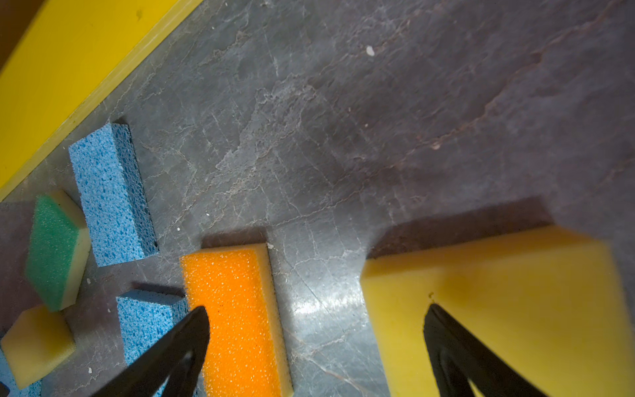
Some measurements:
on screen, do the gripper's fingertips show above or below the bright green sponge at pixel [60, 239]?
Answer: below
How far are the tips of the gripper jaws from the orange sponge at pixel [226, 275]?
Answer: roughly 3.6 in
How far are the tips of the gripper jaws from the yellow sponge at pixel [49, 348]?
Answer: roughly 15.2 in
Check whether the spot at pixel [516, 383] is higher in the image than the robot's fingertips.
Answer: no
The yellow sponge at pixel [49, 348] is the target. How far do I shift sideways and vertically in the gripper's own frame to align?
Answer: left 12.5 in and down 7.5 in
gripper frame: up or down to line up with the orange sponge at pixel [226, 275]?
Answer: down
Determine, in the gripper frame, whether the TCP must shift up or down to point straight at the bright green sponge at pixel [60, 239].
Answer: down
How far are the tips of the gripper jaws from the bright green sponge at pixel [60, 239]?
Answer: roughly 11.9 in
